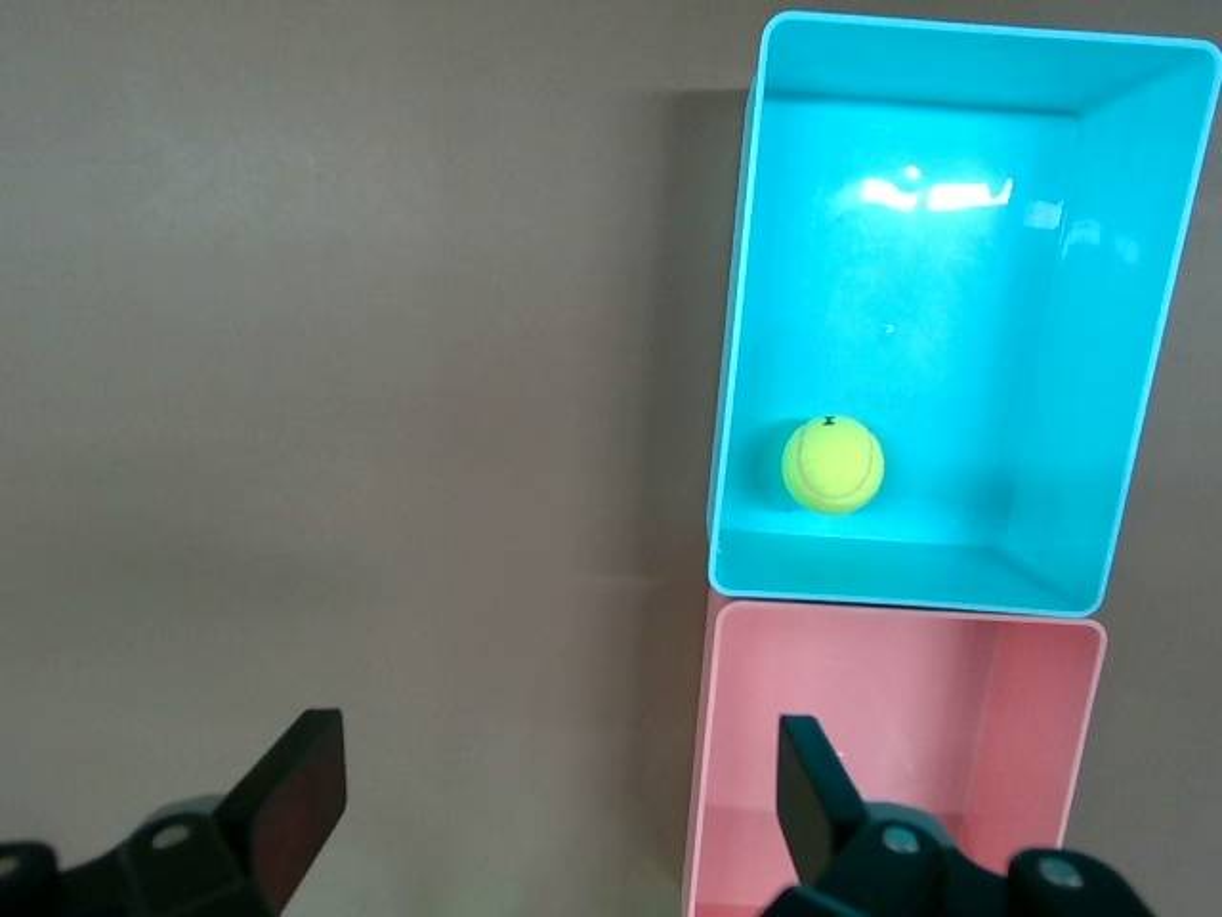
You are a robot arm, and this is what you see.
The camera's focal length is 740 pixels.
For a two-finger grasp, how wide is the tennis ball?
It's about 6.5 cm across.
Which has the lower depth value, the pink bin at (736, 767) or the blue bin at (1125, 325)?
The blue bin is in front.
